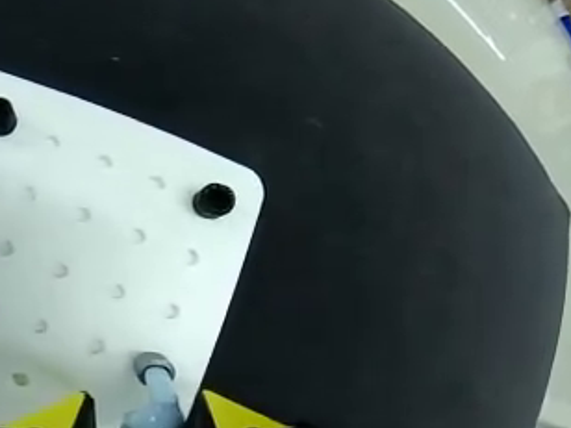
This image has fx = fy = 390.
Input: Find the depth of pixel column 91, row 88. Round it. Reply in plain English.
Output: Pixel column 91, row 88 sits 0.13 m from the camera.
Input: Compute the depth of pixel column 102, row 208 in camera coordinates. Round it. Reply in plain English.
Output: The photo places pixel column 102, row 208 at a depth of 0.12 m.
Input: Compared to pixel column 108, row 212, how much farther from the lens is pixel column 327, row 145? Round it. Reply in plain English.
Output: Relative to pixel column 108, row 212, pixel column 327, row 145 is further back by 0.06 m.
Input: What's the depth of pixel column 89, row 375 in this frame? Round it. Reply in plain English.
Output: Pixel column 89, row 375 lies at roughly 0.11 m from the camera.
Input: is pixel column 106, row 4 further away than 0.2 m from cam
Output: No.
